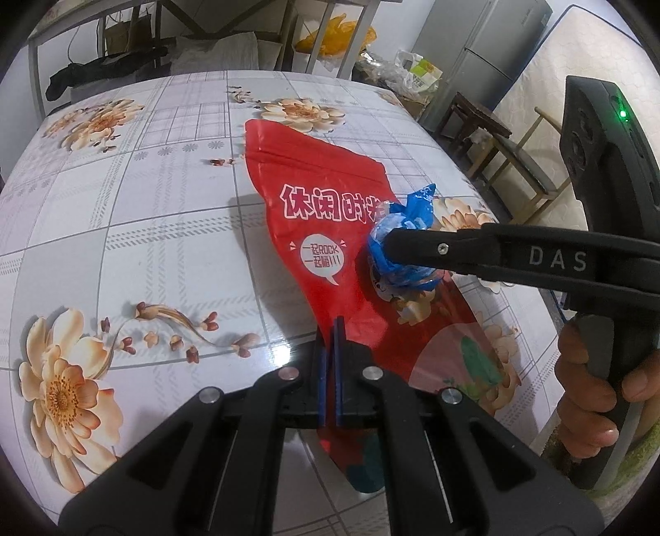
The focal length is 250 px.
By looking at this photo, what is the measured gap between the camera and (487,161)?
1.246 m

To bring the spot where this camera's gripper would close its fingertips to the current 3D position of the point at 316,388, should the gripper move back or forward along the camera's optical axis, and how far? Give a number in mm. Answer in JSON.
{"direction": "back", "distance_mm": 55}

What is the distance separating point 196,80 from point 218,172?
264 mm

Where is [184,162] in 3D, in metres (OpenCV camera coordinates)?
(-0.122, -0.084, 0.174)

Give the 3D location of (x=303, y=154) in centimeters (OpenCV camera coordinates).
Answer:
(-1.8, -6.9, 15.1)

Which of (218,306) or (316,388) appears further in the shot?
(218,306)

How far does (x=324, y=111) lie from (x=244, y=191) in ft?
0.635

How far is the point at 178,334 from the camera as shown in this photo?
0.109 meters

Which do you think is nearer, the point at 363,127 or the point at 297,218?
the point at 297,218

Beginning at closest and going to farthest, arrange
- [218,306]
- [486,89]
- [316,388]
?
[316,388]
[218,306]
[486,89]

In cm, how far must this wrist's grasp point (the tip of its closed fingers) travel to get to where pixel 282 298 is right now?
3.2

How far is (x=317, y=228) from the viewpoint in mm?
144

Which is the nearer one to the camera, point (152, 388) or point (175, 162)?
point (152, 388)

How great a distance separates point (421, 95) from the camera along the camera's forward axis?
1350mm

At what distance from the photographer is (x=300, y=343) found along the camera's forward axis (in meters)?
0.126

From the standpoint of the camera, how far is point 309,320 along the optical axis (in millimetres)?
134

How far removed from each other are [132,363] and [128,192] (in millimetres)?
130

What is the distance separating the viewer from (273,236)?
12.7cm

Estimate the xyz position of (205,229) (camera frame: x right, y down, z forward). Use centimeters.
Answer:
(-8.0, -2.2, 14.7)

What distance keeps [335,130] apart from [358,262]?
0.185 m

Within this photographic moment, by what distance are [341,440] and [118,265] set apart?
0.522 feet

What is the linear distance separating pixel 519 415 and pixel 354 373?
0.167 meters

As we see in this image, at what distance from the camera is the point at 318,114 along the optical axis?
278 mm

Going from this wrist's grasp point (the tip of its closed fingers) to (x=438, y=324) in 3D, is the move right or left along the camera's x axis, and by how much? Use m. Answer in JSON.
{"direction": "right", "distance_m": 0.070}

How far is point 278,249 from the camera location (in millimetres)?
125

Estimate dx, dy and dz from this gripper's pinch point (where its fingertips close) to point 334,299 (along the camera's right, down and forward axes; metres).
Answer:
(0.002, -0.015, 0.004)

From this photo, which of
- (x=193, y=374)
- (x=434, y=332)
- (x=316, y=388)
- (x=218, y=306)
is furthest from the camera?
(x=434, y=332)
